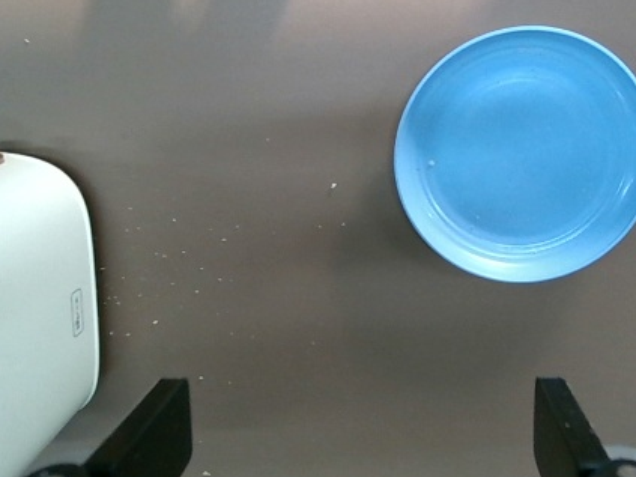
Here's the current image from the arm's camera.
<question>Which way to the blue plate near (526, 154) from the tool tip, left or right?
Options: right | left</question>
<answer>right</answer>
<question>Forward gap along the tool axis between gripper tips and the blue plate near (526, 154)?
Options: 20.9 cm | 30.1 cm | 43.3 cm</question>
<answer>30.1 cm</answer>
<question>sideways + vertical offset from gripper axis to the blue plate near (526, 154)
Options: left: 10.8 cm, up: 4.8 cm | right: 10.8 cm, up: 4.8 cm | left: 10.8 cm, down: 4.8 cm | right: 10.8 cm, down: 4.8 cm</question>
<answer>right: 10.8 cm, up: 4.8 cm</answer>
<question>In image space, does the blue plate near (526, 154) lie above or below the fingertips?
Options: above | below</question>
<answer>above</answer>
